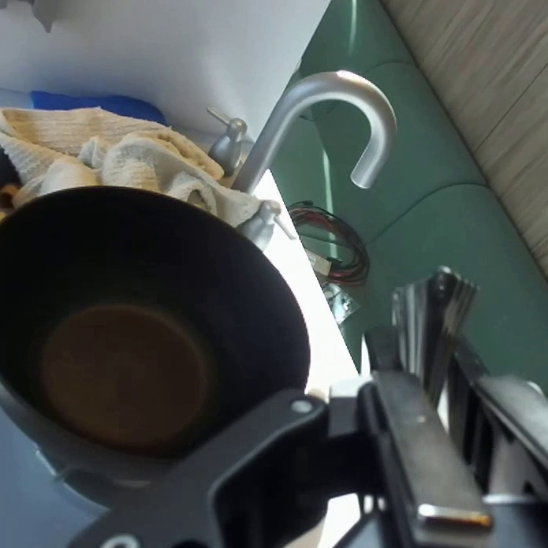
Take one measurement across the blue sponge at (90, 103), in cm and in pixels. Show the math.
Physical size ≈ 10.6 cm
Edge pixels: (30, 96), (161, 112)
Size in pixels = √((161 − 30)² + (112 − 96)²) = 132 px
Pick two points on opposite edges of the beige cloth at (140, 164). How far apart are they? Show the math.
Physical size ≈ 16.1 cm
Edge pixels: (5, 152), (222, 172)
Size in pixels = √((222 − 5)² + (172 − 152)²) = 218 px
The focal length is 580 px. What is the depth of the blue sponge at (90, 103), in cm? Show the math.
Depth = focal length × physical size ÷ size in pixels = 580 × 10.6 ÷ 132 = 46.6 cm
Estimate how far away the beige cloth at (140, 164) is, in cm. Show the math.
Depth = focal length × physical size ÷ size in pixels = 580 × 16.1 ÷ 218 = 42.8 cm
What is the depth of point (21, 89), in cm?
48.4
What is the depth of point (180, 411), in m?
0.327
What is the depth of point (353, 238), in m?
1.970
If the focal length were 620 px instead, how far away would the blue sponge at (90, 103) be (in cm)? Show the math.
Depth = focal length × physical size ÷ size in pixels = 620 × 10.6 ÷ 132 = 49.8 cm
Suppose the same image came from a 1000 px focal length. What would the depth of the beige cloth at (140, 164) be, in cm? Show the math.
Depth = focal length × physical size ÷ size in pixels = 1000 × 16.1 ÷ 218 = 73.9 cm
